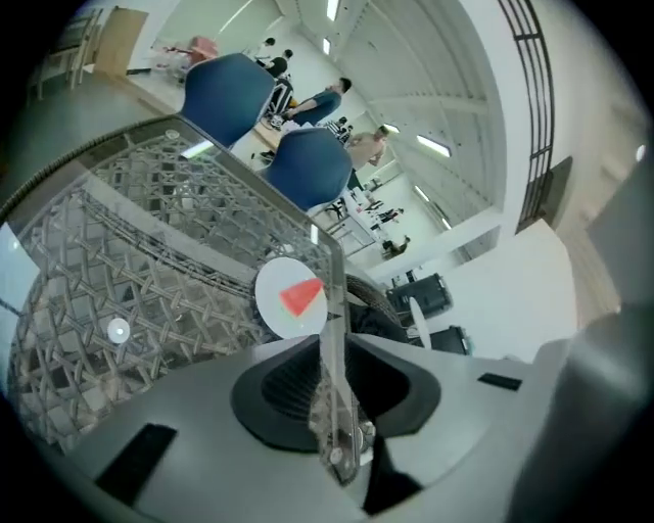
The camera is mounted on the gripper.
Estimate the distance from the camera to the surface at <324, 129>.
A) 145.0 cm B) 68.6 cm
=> B
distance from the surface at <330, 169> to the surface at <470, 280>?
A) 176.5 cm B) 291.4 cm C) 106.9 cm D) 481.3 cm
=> B
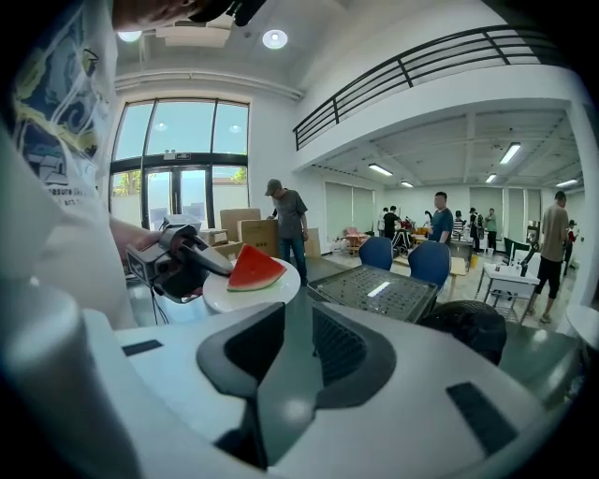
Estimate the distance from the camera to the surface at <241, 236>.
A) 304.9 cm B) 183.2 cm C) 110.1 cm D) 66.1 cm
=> B
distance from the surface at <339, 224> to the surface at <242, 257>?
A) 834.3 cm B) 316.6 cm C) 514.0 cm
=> C
